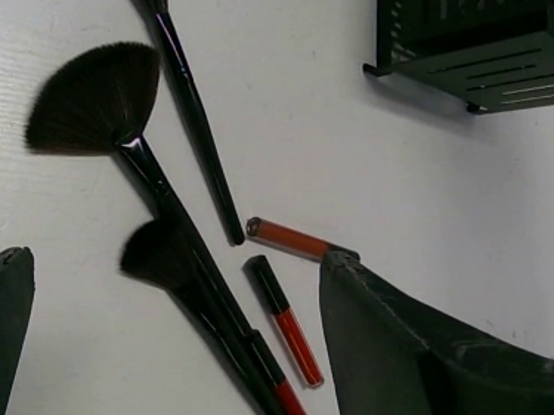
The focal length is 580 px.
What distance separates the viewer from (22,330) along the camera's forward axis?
13.7 centimetres

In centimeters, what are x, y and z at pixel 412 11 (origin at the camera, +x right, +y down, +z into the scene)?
(9.9, -14.6, 44.3)

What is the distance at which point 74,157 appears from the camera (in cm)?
27.5

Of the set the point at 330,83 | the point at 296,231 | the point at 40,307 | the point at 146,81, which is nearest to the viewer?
the point at 40,307

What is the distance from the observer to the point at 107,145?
28.3 cm

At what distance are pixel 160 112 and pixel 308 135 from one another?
0.410 ft

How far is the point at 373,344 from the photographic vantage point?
10.7cm

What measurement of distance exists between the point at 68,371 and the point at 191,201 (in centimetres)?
11.4

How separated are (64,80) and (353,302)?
7.89 inches

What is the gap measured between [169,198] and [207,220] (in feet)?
0.13

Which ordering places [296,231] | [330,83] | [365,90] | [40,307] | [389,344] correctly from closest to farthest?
[389,344] < [40,307] < [296,231] < [330,83] < [365,90]

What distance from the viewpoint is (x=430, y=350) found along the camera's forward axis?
0.284 feet

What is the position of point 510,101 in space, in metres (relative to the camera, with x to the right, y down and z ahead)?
(0.202, -0.094, 0.538)

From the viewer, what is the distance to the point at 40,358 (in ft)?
0.86

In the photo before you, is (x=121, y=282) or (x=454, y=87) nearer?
(x=121, y=282)

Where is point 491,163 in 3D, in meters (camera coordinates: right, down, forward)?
(0.212, -0.045, 0.612)

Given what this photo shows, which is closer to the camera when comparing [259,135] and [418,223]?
[259,135]

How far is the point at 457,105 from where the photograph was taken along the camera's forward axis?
563 mm

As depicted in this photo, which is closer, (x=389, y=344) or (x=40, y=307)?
(x=389, y=344)

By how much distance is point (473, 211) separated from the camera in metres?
0.58

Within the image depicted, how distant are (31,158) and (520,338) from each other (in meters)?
0.57

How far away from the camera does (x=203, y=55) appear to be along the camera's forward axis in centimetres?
33.8

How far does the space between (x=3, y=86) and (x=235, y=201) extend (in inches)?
6.03
